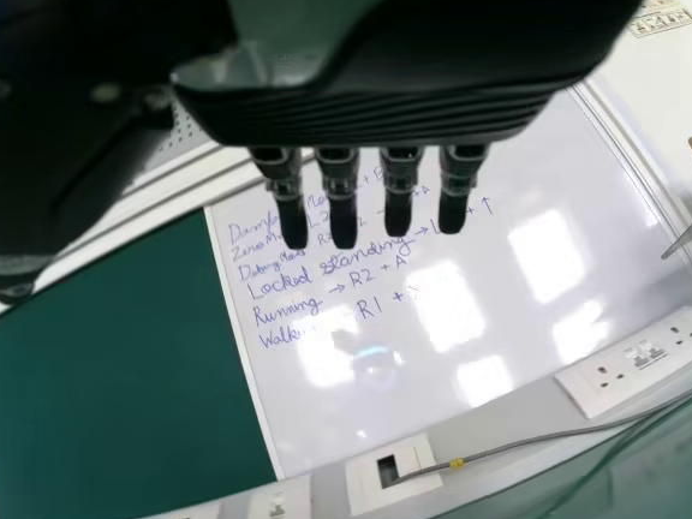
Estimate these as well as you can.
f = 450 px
How far off is the surface at column 136, row 421 from whoever took this picture (centimetres)? 65.3 centimetres
Depth of the surface at column 115, row 320 from the viewer (centimetres)? 73.0 centimetres
Work out which of the surface at column 610, row 161 and the surface at column 672, row 13 is closer to the camera. the surface at column 610, row 161
